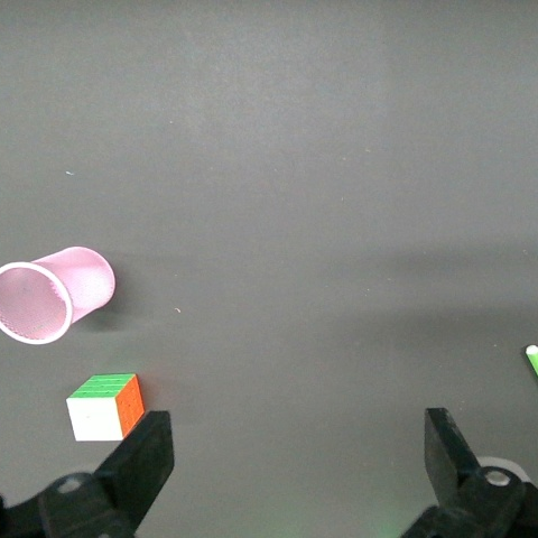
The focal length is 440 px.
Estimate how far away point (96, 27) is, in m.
0.46
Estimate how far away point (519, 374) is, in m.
0.55
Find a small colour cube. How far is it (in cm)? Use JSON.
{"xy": [105, 408], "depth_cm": 51.6}
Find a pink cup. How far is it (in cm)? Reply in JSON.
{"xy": [36, 297], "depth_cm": 47.7}
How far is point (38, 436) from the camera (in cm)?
60.5
